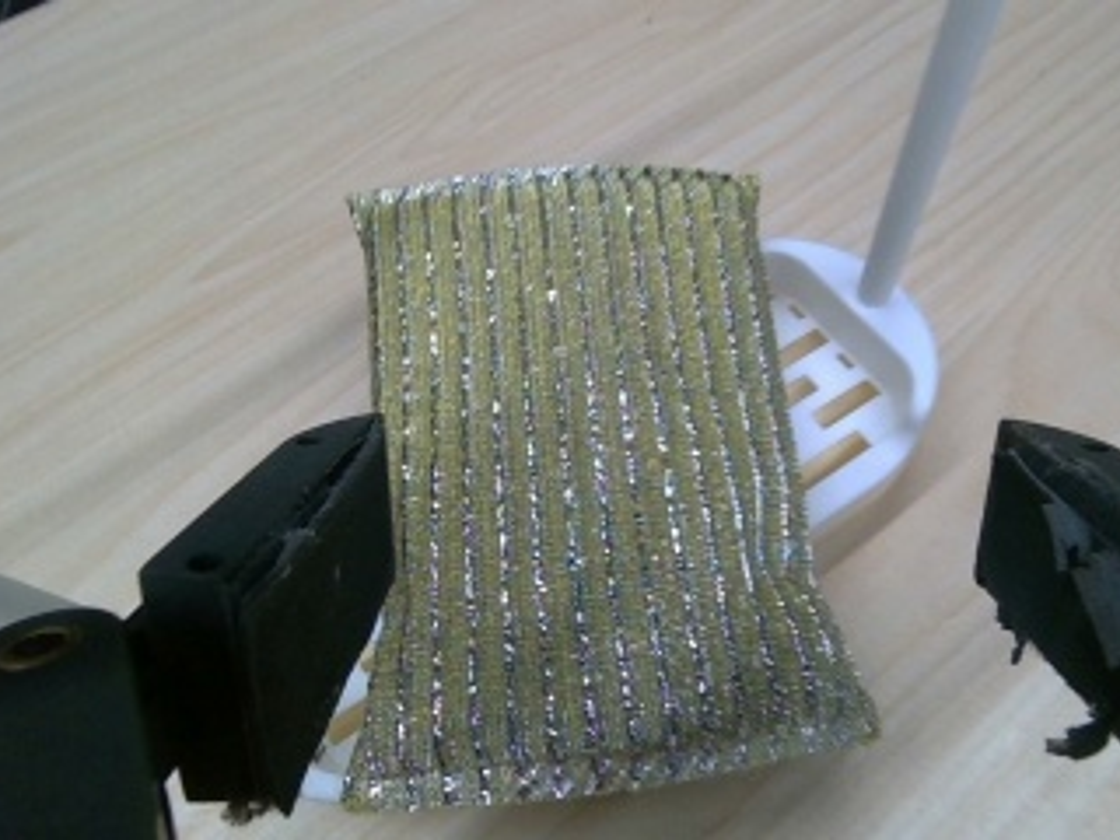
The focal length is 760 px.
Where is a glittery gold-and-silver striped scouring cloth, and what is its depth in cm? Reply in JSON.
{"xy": [610, 656], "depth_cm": 13.2}
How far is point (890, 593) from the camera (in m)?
0.166
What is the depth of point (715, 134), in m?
0.234
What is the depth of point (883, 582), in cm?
16.8
